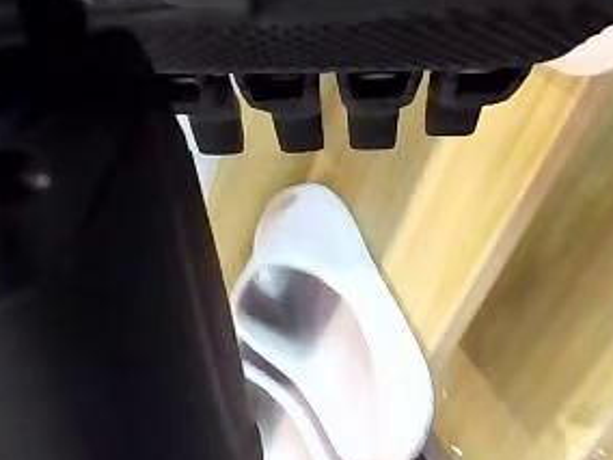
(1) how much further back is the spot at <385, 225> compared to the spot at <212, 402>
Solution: 30.5 centimeters more distance.
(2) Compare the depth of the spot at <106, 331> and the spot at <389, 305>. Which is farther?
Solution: the spot at <389, 305>
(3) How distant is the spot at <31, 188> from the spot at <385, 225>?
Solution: Close to 32.8 centimeters.
